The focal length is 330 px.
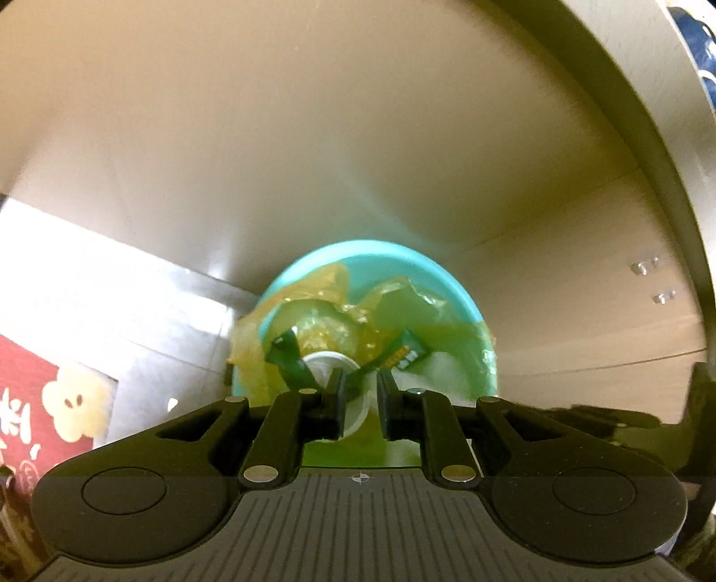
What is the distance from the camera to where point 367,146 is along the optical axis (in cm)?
24.4

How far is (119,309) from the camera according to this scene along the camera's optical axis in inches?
23.16

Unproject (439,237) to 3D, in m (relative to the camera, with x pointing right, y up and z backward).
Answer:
(0.086, 0.062, -0.346)

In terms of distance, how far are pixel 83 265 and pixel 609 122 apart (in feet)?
2.866

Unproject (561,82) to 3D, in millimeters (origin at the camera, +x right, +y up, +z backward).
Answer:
(120, 126, -141)

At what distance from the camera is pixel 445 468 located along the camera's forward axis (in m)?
0.062

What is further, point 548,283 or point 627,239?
point 548,283

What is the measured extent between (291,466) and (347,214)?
0.993 ft

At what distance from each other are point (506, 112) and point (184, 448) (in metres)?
0.235

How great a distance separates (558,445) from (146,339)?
0.745 meters

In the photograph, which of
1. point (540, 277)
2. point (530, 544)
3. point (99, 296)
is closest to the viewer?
point (530, 544)

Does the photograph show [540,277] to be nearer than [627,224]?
No

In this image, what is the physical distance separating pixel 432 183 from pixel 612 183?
0.156m

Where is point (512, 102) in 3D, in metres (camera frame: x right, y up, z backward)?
(0.096, 0.121, -0.169)

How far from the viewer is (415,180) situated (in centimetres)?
27.3

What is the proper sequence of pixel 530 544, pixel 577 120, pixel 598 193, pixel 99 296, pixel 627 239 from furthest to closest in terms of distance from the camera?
pixel 99 296, pixel 627 239, pixel 598 193, pixel 577 120, pixel 530 544

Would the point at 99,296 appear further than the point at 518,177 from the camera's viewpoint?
Yes

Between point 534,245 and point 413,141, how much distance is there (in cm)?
17.6

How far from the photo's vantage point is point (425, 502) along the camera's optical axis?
0.169 ft

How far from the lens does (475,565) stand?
3.6 centimetres

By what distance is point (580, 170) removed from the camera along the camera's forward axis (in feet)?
0.663

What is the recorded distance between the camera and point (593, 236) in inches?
10.42

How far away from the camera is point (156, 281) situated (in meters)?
0.633
